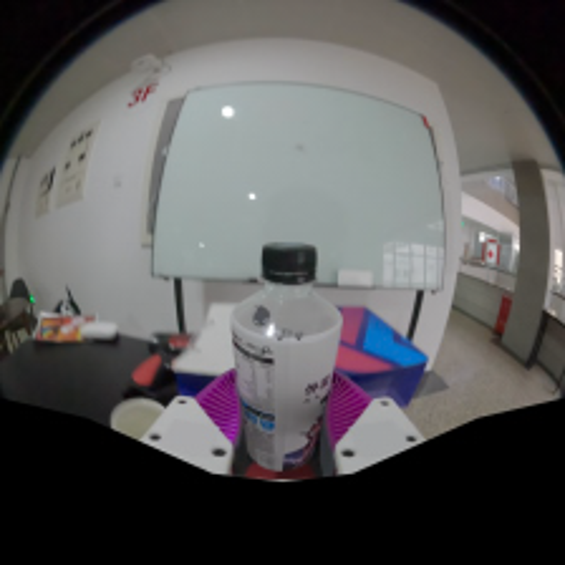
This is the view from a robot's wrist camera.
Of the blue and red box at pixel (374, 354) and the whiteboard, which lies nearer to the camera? The blue and red box
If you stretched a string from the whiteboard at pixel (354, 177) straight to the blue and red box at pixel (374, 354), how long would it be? 657 millimetres
